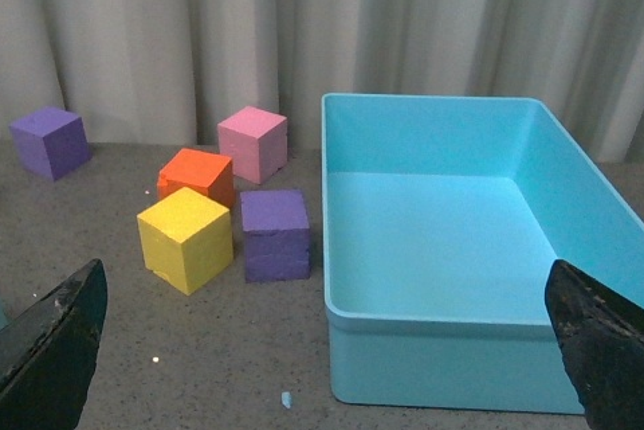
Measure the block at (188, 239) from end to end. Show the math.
True span ≈ 8.3 cm
Endpoints: (162, 200), (213, 276)
Span in pixels = √((213 - 162)² + (276 - 200)²) = 92 px
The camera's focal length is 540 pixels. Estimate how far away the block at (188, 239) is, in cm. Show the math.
Distance from the camera = focal length · true span / span in pixels = 540 · 8.3 / 92 = 48.7 cm
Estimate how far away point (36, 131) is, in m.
0.627
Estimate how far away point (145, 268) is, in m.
0.508
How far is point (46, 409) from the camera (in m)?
0.078
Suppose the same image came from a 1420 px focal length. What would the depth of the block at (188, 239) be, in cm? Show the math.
Distance from the camera = focal length · true span / span in pixels = 1420 · 8.3 / 92 = 128.1 cm
